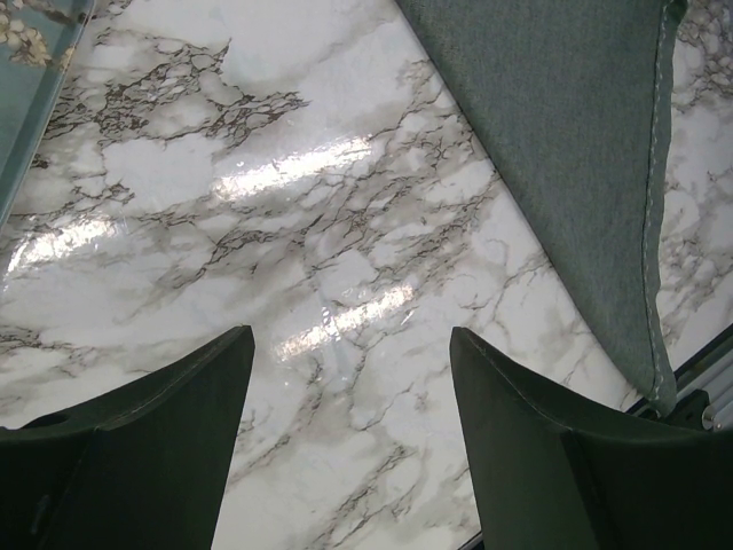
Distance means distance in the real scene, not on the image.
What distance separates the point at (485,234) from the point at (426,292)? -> 7.4 centimeters.
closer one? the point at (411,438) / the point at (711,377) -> The point at (411,438).
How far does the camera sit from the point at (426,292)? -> 34.8 centimeters.
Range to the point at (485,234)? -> 37.1 centimeters.
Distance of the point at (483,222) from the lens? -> 36.9 centimeters.
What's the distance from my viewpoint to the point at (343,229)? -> 31.2 centimeters.
